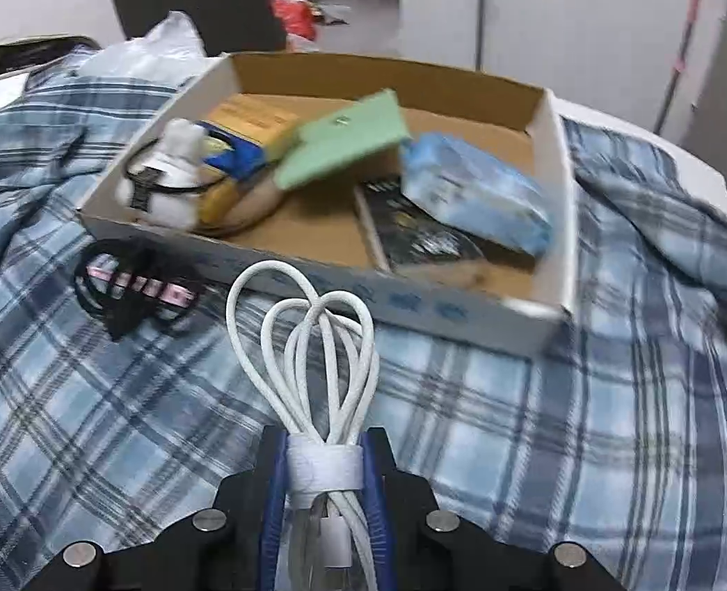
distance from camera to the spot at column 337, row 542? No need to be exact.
100mm
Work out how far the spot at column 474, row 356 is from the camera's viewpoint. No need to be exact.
184mm
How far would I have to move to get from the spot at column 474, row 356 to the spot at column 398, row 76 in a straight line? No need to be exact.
202mm
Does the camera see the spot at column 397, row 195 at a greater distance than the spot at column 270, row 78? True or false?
false
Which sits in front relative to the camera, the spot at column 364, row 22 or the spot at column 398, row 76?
the spot at column 398, row 76
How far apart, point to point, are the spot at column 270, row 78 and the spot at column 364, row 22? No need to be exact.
2748mm
